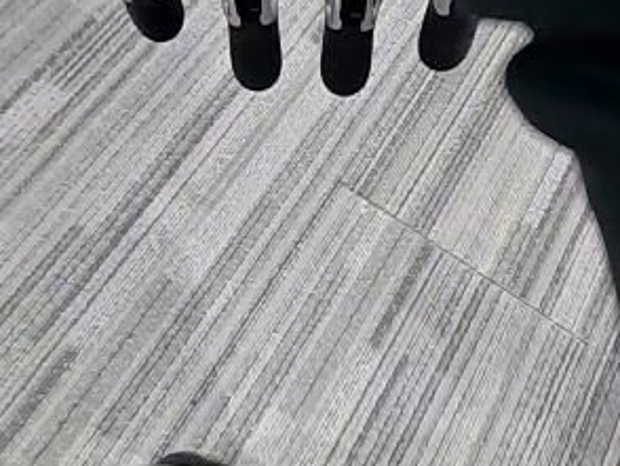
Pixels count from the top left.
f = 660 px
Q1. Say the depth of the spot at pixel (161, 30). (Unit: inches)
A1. Around 6.7 in.

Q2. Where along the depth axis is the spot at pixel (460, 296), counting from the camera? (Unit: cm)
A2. Around 64.5 cm.

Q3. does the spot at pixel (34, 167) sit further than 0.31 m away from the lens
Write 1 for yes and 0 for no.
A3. 1

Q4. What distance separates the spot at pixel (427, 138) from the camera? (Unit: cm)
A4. Around 67.9 cm.

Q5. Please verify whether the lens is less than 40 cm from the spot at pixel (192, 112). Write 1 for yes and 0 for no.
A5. 0

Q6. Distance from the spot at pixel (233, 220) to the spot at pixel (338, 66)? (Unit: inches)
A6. Around 17.7 in.

